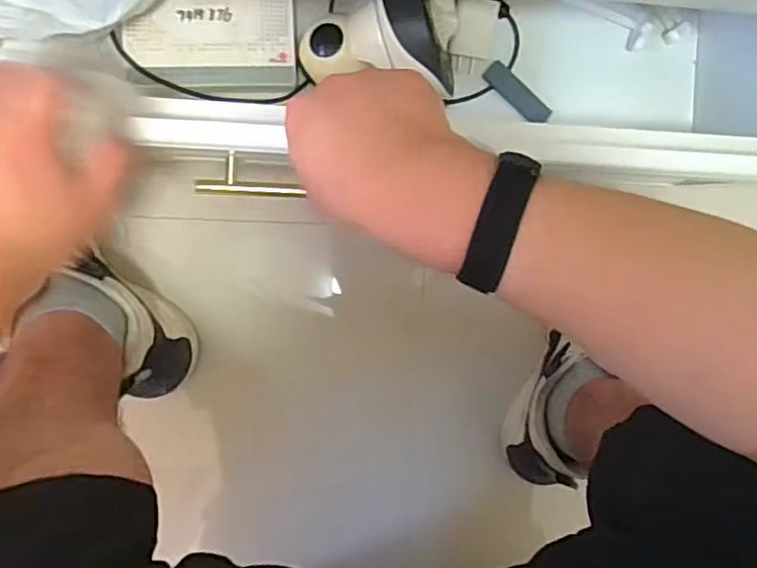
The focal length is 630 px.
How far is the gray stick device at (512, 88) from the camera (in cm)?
61.2
